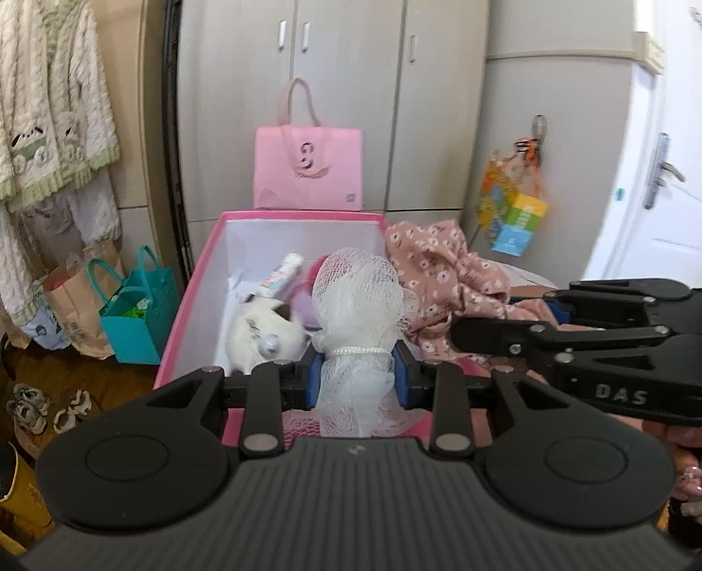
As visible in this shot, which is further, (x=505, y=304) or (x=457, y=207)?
(x=457, y=207)

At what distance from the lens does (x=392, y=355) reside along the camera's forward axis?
0.430ft

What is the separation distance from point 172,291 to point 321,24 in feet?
3.23

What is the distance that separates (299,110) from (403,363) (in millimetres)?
971

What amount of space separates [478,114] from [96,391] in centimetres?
182.7

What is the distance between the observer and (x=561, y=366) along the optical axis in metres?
0.10

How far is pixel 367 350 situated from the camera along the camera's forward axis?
0.13 metres

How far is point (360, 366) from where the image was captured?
4.97 inches

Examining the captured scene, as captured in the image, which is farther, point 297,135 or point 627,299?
point 297,135

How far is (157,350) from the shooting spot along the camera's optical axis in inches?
32.33

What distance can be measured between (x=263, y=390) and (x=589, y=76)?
3.176ft

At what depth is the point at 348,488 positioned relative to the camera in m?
0.05

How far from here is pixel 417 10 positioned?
0.82m

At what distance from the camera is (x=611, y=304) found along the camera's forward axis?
141mm

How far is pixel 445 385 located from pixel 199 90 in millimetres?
1021

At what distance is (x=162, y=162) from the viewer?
3.393ft

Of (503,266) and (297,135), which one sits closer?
(503,266)

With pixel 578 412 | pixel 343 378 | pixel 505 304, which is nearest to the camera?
pixel 578 412

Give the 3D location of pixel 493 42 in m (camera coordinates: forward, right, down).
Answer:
(0.945, 0.536, -0.874)

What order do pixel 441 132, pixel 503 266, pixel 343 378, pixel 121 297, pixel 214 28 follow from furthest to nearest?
pixel 441 132, pixel 121 297, pixel 214 28, pixel 503 266, pixel 343 378

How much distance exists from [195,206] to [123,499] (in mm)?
1070

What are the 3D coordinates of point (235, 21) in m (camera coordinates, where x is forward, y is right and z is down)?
(0.705, -0.346, -0.729)

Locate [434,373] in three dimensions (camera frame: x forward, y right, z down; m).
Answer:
(0.104, 0.027, 0.034)
